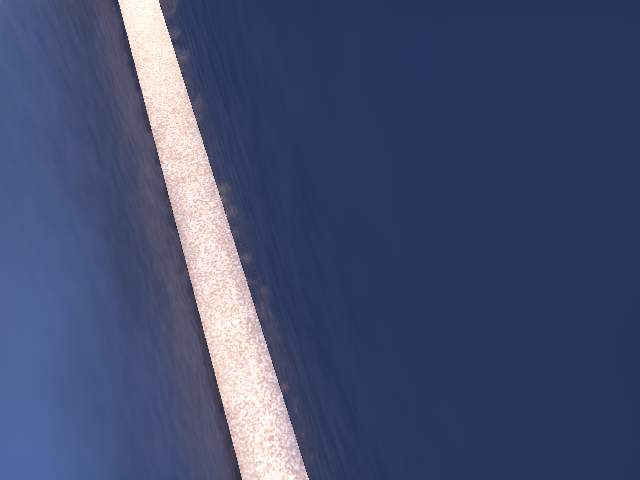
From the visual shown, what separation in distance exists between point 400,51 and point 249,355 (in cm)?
165.0

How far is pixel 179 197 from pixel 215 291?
0.45m

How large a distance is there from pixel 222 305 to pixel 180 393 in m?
0.85

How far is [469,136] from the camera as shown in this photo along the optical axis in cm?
8.0

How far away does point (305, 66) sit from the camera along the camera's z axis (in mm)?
164

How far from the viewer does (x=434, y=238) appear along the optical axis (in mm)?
105

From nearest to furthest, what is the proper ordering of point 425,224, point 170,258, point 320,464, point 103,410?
point 425,224 < point 103,410 < point 320,464 < point 170,258

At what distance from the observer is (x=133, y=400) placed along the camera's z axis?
1.887 feet

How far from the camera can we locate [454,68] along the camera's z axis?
0.257 ft

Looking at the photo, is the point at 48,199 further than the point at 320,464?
No

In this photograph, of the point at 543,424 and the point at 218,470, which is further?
the point at 218,470

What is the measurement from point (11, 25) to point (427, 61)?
62.3cm

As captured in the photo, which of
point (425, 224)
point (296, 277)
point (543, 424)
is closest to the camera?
point (543, 424)

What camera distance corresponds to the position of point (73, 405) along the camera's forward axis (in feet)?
1.30

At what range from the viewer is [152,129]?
2089 mm

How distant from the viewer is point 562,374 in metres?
0.07

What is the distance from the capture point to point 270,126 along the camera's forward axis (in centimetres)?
27.0

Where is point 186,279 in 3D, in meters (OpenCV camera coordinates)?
(-0.464, 0.137, 1.653)

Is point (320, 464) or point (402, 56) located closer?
point (402, 56)

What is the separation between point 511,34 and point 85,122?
0.84 meters

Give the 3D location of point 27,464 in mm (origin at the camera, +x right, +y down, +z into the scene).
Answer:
(-185, 142, 301)

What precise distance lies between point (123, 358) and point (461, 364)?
56.2 cm

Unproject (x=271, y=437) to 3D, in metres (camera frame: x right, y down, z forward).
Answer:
(-0.158, 0.642, 1.546)
